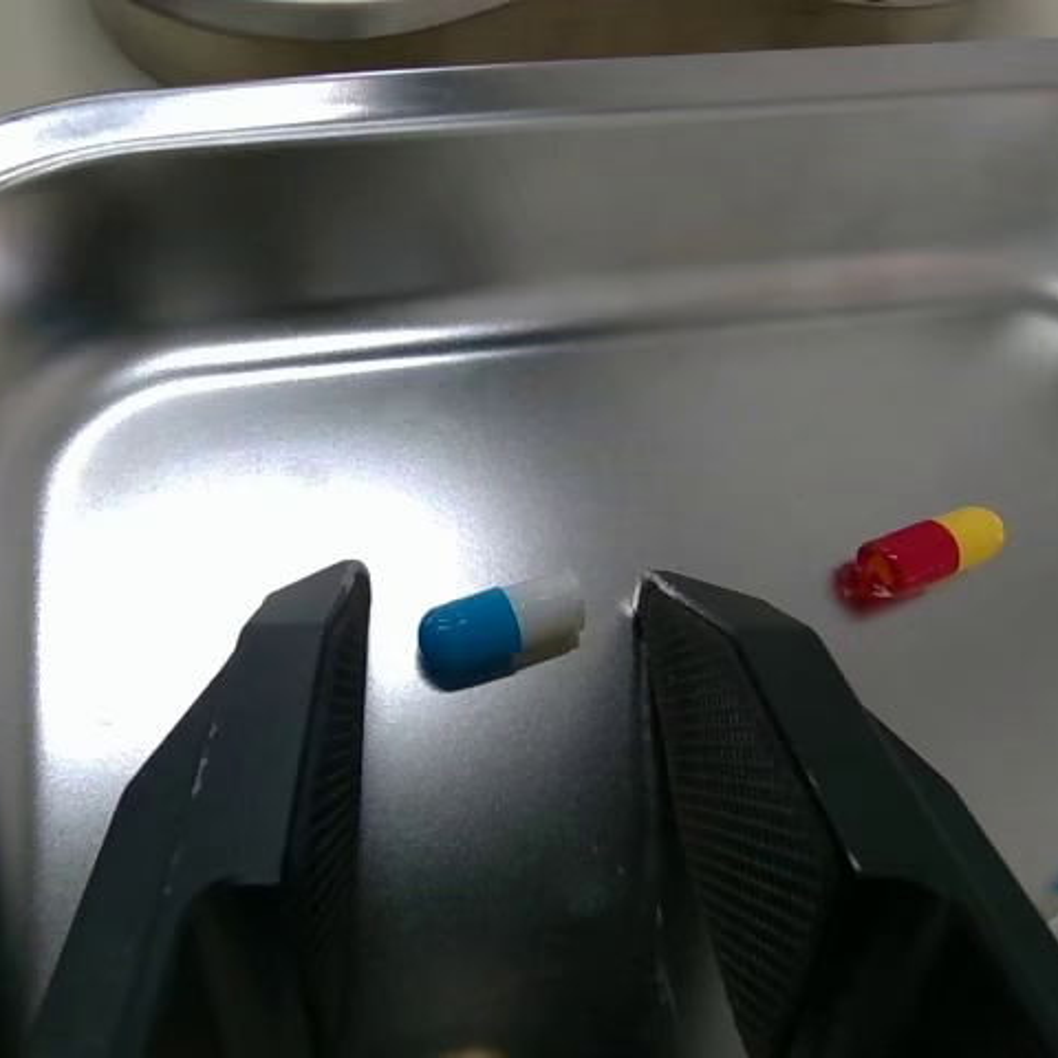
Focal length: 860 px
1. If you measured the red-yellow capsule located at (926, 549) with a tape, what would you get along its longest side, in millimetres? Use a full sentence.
Physically, the red-yellow capsule located at (926, 549) is about 24 millimeters in length.
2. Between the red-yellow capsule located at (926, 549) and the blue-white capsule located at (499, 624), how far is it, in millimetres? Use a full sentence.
The 3D distance between the blue-white capsule located at (499, 624) and the red-yellow capsule located at (926, 549) comes to 55 millimeters.
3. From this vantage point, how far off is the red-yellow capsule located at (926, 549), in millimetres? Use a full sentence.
The red-yellow capsule located at (926, 549) has a depth from the camera of 107 millimeters.
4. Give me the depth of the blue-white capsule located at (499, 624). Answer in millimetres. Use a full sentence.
The range from the camera to the blue-white capsule located at (499, 624) is 102 millimeters.
